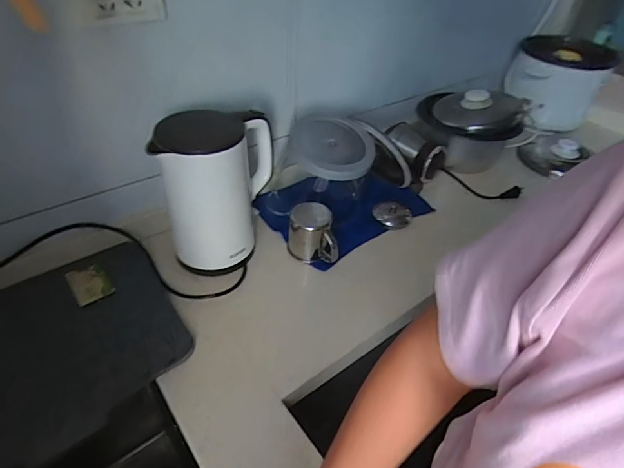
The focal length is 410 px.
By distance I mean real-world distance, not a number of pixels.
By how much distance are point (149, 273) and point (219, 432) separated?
293 mm

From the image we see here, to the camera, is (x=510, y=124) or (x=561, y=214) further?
(x=510, y=124)

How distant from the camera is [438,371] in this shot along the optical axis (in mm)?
340

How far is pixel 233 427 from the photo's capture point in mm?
519

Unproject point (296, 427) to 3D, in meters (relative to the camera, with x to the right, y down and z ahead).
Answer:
(-0.020, 0.247, 0.523)

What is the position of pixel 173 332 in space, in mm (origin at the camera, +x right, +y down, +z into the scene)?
(-203, 145, 603)

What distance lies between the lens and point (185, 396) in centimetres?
54.0

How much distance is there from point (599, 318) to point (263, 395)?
1.489ft

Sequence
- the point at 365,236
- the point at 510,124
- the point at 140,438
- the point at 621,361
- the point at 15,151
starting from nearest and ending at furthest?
the point at 621,361 < the point at 15,151 < the point at 140,438 < the point at 365,236 < the point at 510,124

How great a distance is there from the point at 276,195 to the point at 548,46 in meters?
0.990

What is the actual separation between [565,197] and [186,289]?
57.4 cm

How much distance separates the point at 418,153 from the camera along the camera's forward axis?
0.929 meters

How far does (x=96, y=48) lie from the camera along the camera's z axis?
551mm

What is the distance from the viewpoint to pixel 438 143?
3.053 feet

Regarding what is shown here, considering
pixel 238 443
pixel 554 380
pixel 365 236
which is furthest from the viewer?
pixel 365 236

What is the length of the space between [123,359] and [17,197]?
293 mm

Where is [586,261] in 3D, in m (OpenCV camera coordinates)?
(0.126, 0.013, 0.188)

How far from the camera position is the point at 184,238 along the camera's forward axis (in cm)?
63.9

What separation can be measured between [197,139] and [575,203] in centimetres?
48.9

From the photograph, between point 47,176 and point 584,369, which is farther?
point 47,176

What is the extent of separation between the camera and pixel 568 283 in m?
0.194

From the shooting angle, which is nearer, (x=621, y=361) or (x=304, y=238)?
(x=621, y=361)

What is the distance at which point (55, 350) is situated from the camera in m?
0.573
